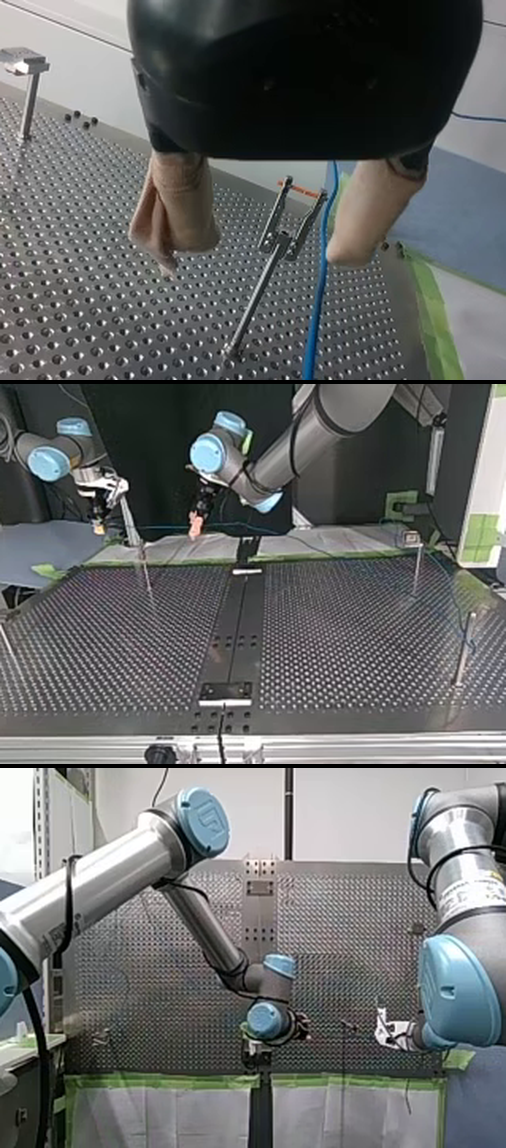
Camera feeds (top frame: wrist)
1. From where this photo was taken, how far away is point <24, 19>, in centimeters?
The z-distance from the camera to point <24, 19> is 118.3 cm.
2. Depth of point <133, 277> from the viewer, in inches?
Along the camera's viewing axis, point <133, 277> is 18.1 in out.
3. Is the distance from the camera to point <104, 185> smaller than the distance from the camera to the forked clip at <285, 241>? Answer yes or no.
no
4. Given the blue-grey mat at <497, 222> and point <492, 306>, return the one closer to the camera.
Depth-wise, of the blue-grey mat at <497, 222> and point <492, 306>, the nearer is point <492, 306>.
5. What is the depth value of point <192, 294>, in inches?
Point <192, 294> is at a depth of 18.6 in.
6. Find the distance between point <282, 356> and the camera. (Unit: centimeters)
The z-distance from the camera to point <282, 356> is 43.3 cm.
